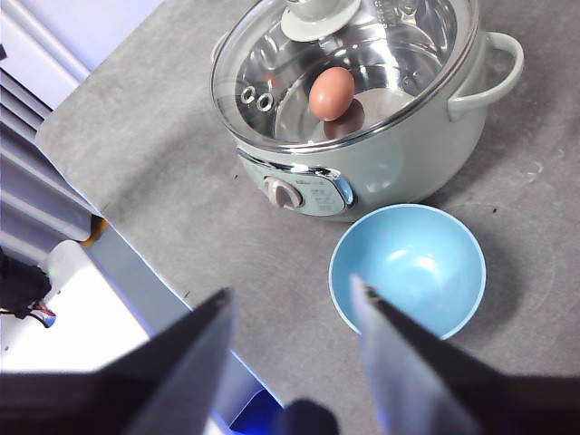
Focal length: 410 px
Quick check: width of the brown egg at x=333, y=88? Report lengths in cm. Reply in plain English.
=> roughly 4.2 cm
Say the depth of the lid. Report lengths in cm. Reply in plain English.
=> I'd estimate 42.2 cm.
